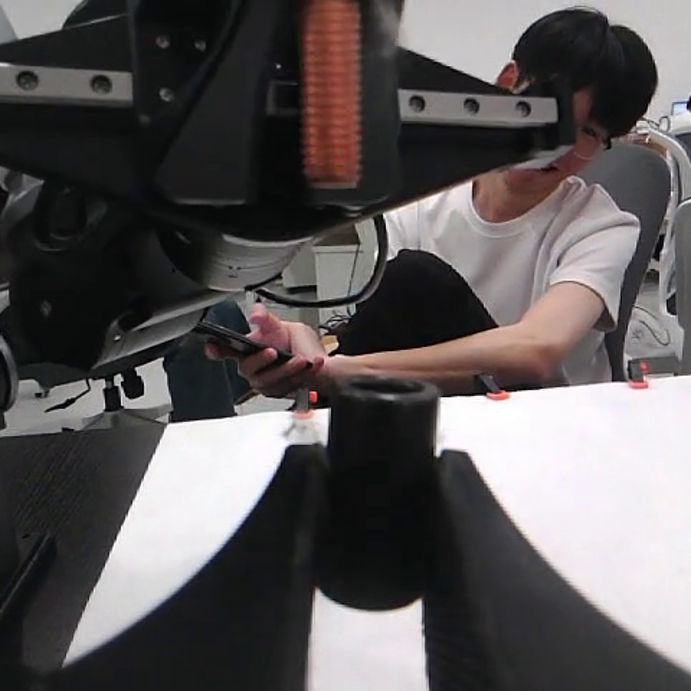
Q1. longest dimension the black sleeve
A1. I'd say 33 mm.

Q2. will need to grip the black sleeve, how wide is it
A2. Best guess: 15 mm.

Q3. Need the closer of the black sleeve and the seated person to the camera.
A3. It's the black sleeve.

